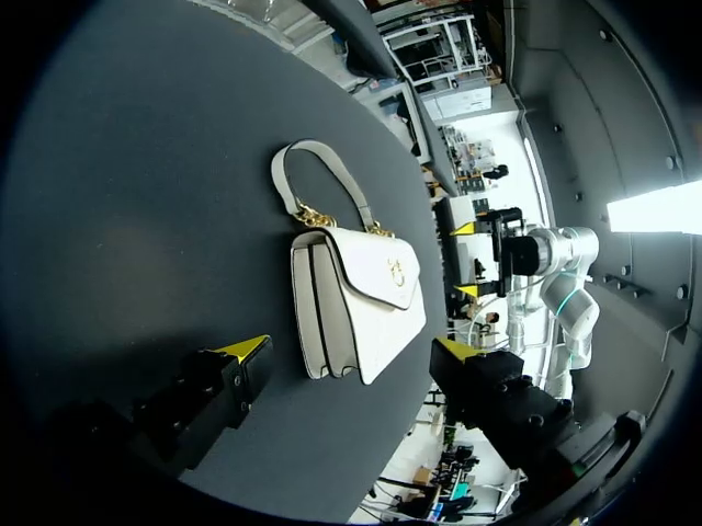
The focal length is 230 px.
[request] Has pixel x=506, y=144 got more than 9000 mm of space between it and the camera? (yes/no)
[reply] No
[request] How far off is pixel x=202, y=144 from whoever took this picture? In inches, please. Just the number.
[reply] 5.3
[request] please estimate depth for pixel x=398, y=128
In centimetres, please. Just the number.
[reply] 306.7
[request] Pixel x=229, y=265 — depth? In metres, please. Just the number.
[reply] 0.154
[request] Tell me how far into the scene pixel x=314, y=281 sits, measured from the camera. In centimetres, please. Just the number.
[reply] 19.0
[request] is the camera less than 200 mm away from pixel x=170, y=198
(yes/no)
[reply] Yes
